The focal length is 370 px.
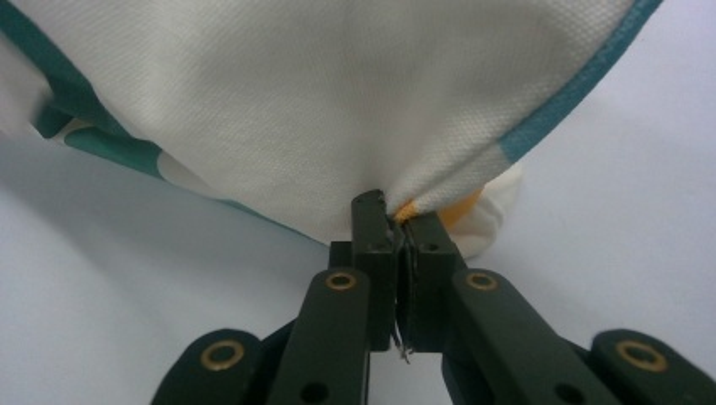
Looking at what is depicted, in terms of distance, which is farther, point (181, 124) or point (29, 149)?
point (29, 149)

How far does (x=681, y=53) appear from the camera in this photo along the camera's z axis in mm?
212

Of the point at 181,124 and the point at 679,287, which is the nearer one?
the point at 181,124

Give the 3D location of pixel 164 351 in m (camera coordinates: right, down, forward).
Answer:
(-0.072, 0.056, 0.136)

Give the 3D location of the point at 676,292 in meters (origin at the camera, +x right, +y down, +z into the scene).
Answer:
(0.120, 0.034, 0.137)

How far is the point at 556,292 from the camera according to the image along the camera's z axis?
0.457ft

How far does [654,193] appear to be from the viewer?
0.529ft

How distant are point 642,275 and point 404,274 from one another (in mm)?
116

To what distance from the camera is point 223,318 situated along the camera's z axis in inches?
5.59

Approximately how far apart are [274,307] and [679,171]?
19.0 centimetres

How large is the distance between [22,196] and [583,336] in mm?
255

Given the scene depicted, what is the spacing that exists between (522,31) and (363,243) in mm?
51

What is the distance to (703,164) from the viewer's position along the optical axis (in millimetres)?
168

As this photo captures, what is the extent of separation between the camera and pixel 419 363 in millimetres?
128

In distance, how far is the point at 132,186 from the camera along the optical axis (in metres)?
0.179

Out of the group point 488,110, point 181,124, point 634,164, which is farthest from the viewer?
point 634,164

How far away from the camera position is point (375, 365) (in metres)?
0.128

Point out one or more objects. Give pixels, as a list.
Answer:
- cloth (338, 110)
